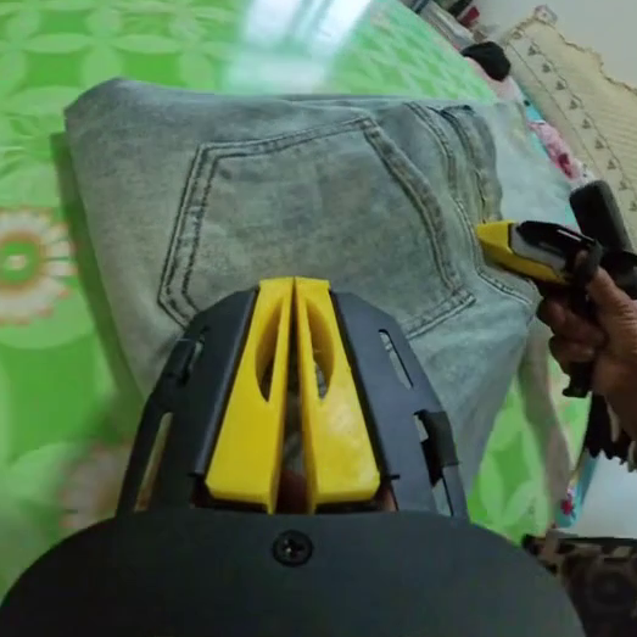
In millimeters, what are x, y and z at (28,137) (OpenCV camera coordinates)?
(-187, -116, 151)

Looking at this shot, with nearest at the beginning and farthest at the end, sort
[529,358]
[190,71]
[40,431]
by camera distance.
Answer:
[40,431], [190,71], [529,358]

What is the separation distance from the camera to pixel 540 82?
1.979m

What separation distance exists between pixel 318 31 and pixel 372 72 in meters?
0.092

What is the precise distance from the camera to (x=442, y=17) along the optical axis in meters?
1.989

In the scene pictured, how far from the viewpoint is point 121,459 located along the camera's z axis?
145 mm

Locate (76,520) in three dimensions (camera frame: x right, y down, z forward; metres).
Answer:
(-0.113, 0.102, 0.125)

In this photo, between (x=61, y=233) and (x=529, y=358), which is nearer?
(x=61, y=233)

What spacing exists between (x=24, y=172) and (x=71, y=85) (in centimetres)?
8.7

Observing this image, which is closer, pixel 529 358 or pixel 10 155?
pixel 10 155

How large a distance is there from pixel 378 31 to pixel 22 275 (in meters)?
0.613

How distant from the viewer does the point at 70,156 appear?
16.4cm

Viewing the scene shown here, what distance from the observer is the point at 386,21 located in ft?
1.615

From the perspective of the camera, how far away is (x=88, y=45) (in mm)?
186

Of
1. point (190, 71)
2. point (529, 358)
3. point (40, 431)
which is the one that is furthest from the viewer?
point (529, 358)

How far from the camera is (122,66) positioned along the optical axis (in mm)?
198

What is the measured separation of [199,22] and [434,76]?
410 mm

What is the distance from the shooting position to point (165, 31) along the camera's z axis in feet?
0.753

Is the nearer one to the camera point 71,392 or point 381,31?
point 71,392

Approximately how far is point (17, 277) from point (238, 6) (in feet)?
1.279

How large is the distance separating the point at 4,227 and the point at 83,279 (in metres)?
0.061

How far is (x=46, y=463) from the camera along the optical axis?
0.410 feet

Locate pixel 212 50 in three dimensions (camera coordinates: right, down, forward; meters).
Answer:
(-0.093, -0.250, 0.249)
